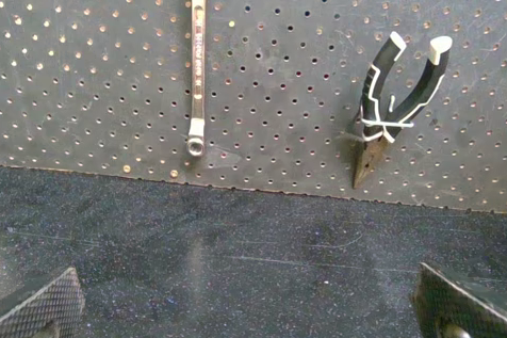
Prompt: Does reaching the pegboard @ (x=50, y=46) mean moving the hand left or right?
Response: left

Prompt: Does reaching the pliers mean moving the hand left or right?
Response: right

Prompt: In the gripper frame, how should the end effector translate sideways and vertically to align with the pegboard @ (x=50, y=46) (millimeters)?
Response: left by 195, then up by 24

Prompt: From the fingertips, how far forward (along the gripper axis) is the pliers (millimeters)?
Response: 224

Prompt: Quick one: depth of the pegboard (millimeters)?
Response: 324

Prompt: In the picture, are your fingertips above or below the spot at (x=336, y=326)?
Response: above

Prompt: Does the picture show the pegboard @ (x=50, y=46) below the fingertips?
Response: no

